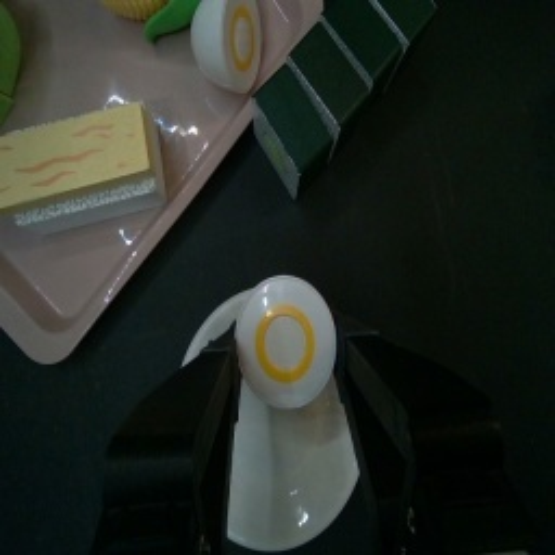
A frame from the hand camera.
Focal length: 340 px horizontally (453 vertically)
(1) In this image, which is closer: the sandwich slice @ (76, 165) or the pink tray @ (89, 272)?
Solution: the sandwich slice
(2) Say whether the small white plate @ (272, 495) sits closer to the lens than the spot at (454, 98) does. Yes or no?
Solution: yes
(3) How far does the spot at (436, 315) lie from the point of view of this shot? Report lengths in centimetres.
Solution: 18.8 cm
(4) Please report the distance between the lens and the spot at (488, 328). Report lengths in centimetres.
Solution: 18.8 cm
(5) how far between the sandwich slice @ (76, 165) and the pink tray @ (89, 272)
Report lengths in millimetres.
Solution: 46 mm
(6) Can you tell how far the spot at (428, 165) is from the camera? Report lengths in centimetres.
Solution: 19.3 cm
